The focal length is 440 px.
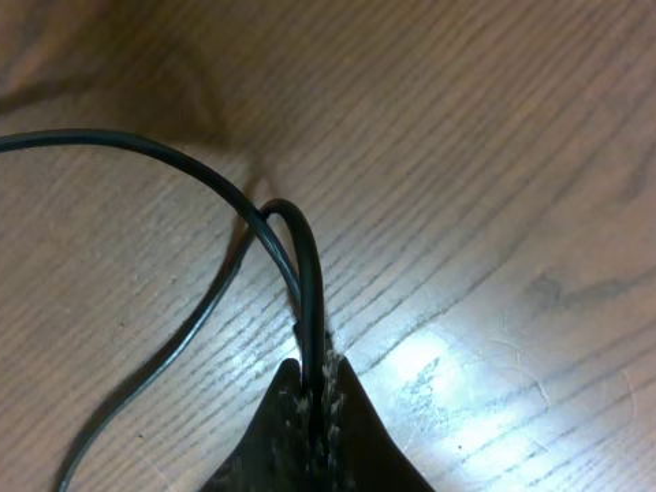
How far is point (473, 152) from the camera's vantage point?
17.1 cm

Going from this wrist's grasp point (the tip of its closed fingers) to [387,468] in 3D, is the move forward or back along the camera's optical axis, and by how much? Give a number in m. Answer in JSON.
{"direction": "back", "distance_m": 0.040}

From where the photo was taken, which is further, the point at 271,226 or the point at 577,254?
the point at 577,254

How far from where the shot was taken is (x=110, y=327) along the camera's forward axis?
0.546 ft

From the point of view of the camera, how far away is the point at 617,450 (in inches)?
8.72

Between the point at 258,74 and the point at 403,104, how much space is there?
0.173 ft

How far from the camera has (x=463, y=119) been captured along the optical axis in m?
0.167

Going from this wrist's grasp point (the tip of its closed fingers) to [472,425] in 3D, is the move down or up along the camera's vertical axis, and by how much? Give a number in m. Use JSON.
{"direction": "down", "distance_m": 0.047}

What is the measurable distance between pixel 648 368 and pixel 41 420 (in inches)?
10.49

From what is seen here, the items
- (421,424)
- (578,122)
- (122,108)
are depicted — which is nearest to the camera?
(122,108)

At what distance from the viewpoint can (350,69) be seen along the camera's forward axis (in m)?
0.156

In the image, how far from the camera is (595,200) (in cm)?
18.4

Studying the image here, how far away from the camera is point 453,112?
0.542 ft

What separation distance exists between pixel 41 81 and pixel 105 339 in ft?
0.312

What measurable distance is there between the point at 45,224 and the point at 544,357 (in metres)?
0.210

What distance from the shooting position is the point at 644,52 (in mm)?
171

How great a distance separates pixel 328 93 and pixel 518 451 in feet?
0.604

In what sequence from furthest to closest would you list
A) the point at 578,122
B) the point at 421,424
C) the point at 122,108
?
the point at 421,424 → the point at 578,122 → the point at 122,108

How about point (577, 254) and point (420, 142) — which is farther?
point (577, 254)

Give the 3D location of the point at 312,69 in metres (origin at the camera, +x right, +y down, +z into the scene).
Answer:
(-0.006, -0.062, 0.153)

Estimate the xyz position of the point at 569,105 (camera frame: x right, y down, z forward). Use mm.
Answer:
(91, -53, 172)

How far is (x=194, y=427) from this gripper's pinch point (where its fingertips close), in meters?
0.110

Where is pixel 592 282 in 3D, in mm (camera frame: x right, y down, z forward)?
(113, 15, 194)

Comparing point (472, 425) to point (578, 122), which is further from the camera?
point (472, 425)

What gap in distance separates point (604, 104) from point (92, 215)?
0.196 meters

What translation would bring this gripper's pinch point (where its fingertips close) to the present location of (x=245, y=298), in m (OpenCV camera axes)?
(-0.027, -0.014, 0.077)

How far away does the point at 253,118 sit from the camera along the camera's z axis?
0.507 ft
